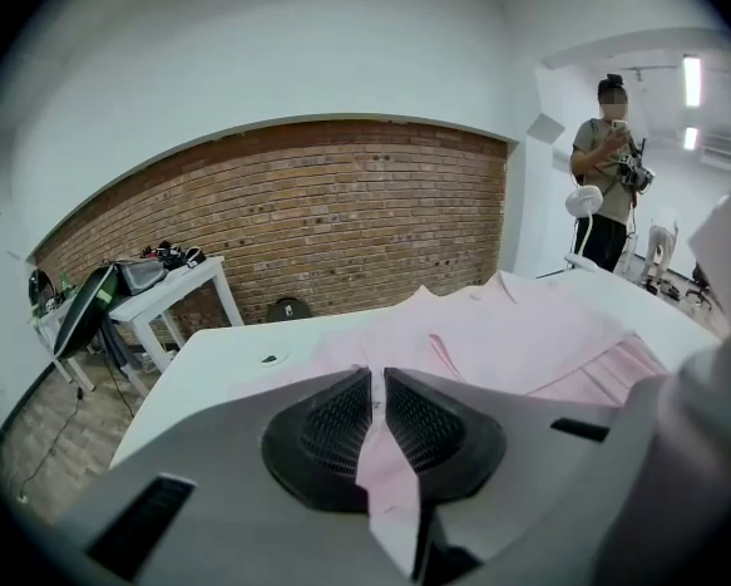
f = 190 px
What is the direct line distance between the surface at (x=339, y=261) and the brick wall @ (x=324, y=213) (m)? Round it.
0.32 m
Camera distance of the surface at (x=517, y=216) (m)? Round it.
1.18 m
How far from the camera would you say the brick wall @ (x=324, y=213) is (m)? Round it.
1.07 m
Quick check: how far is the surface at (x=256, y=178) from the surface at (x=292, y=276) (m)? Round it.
0.64 m
